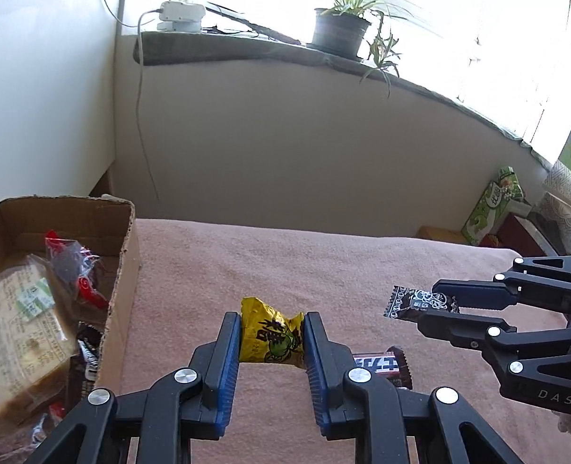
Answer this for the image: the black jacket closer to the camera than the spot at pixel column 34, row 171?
can't see any black jacket
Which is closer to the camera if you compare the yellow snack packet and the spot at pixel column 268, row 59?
the yellow snack packet
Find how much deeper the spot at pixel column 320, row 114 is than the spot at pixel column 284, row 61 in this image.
roughly 8.5 centimetres
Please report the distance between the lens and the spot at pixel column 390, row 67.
roughly 46.6 centimetres
